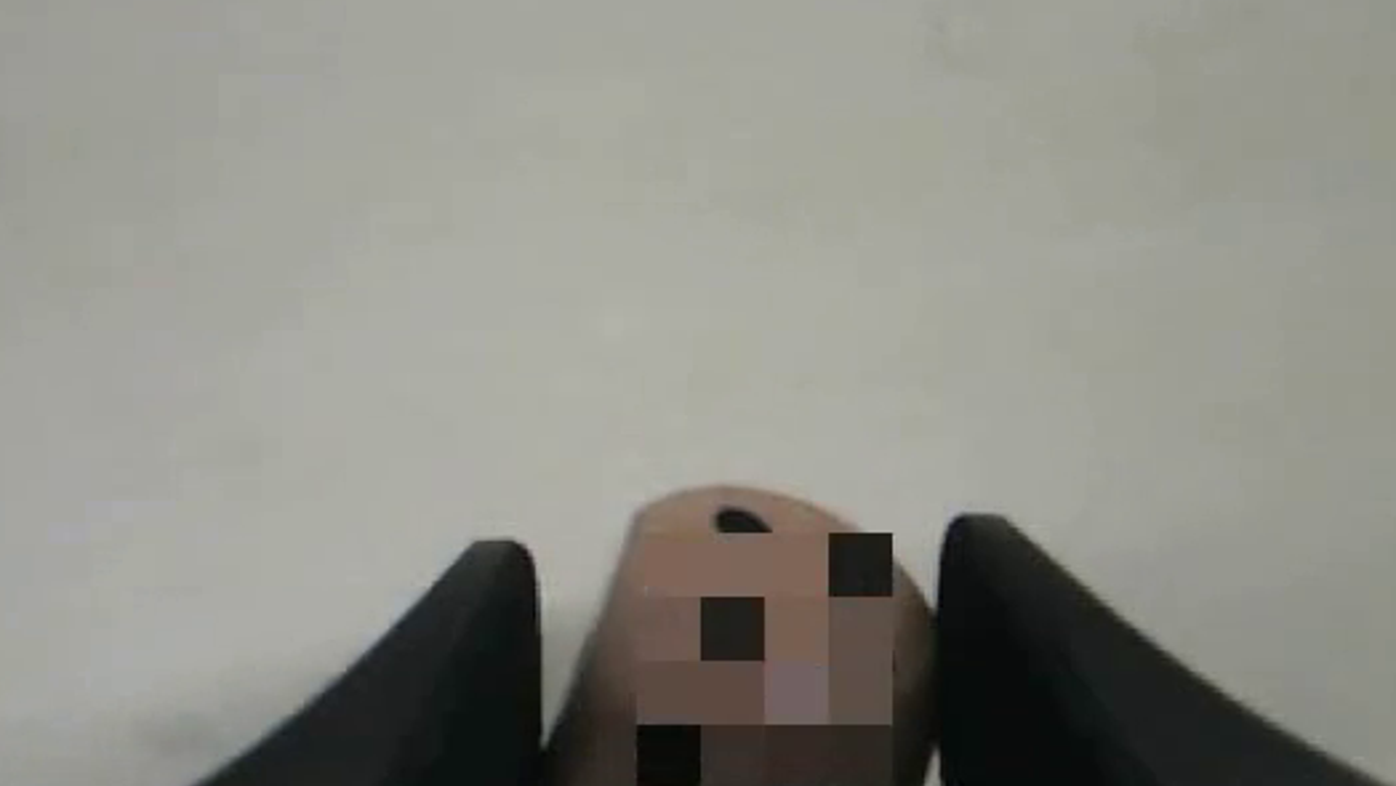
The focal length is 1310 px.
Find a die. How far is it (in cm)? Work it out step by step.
Location: (744, 734)
Endpoints: (584, 652), (922, 782)
Size in pixels = √((922 - 584)² + (782 - 652)²) = 362 px
Actual size ≈ 3.0 cm
Depth = focal length × actual size / size in pixels = 1310 × 3.0 / 362 = 10.9 cm
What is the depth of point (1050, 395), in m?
0.232
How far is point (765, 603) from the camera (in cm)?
11.1
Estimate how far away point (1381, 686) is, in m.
0.225
